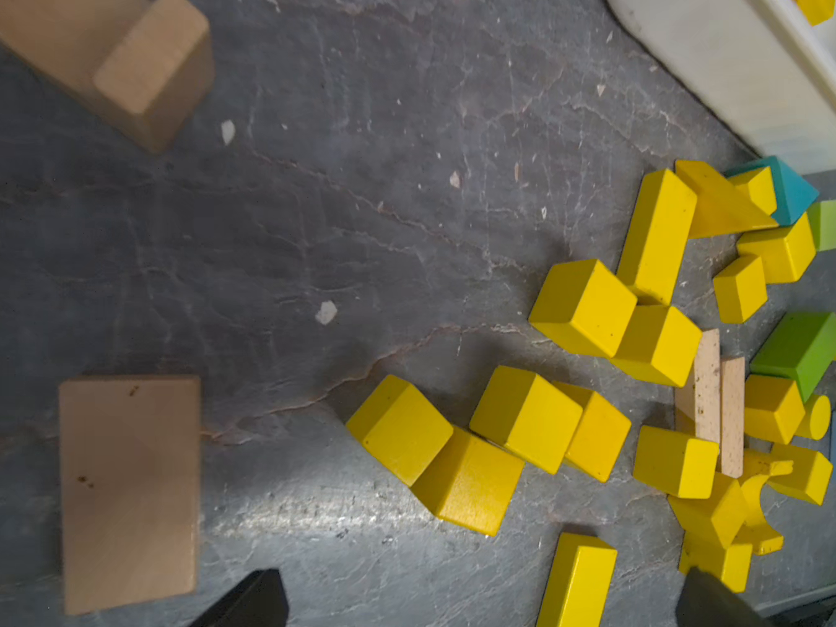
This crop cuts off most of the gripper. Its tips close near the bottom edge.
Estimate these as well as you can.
Query: what sideways move puts the gripper in line with the yellow cube at (527,416) in cm? Number only. Count left as positive.
Result: -2.0
Query: Give me the side offset to the green block at (803,344), measured from the fingertips. Answer in cm. Number only. Use signs: + is left.
Result: -22.1
Query: Along the approach direction, how far must the gripper still advance to reach the green block at (803,344) in cm? Number only.
Result: 19.1
Query: Tell me how much farther the gripper must advance to line up with the yellow cube at (527,416). Answer in cm. Number only.
Result: 7.2
